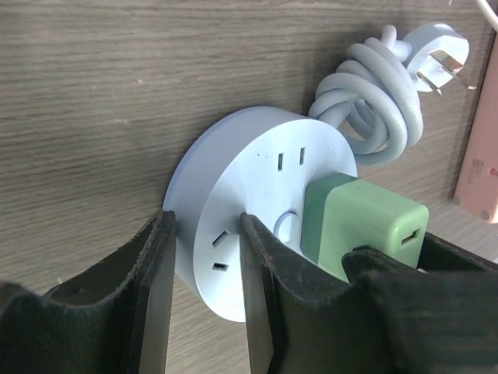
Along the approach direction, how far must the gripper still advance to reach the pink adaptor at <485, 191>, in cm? About 10.2cm, forward only.
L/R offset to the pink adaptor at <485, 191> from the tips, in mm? Maybe 229mm right.
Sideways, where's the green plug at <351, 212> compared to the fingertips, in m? Estimate: 0.059m right.
